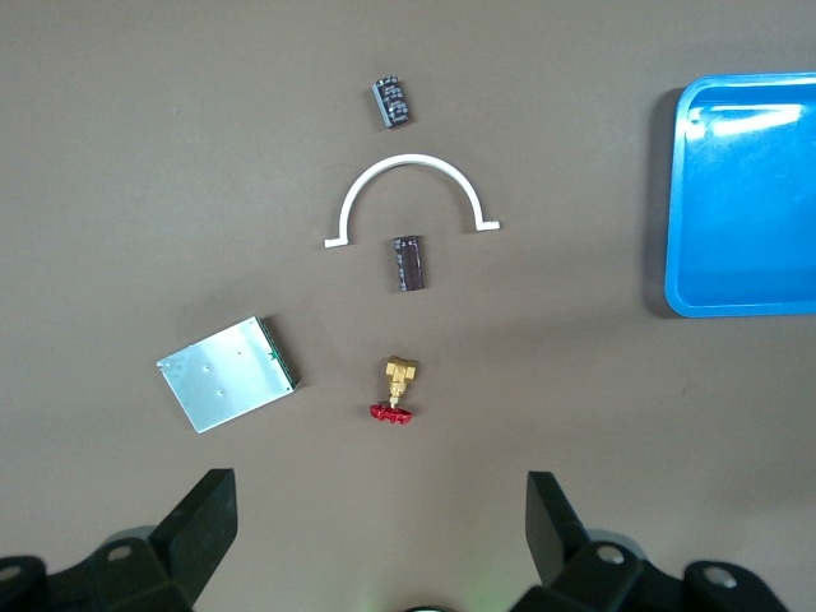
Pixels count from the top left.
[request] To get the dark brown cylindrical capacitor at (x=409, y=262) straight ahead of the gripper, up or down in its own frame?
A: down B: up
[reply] B: up
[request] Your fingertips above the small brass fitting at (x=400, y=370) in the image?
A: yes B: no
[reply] B: no
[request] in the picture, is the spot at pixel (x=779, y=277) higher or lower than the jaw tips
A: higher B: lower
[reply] A: higher
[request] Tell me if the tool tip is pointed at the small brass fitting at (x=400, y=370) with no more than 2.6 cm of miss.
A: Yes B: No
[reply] B: No
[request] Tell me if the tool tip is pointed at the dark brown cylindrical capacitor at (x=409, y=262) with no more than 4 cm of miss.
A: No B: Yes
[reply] A: No
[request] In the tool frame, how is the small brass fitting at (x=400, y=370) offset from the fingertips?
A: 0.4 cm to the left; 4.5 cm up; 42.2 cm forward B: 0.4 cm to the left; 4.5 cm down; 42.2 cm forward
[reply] B: 0.4 cm to the left; 4.5 cm down; 42.2 cm forward
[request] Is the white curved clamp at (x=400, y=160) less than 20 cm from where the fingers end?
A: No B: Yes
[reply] A: No
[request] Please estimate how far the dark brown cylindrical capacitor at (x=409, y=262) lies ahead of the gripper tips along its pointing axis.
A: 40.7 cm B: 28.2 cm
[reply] A: 40.7 cm
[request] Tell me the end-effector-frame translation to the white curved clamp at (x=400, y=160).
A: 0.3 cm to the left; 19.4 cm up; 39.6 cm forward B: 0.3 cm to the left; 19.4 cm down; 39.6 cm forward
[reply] A: 0.3 cm to the left; 19.4 cm up; 39.6 cm forward
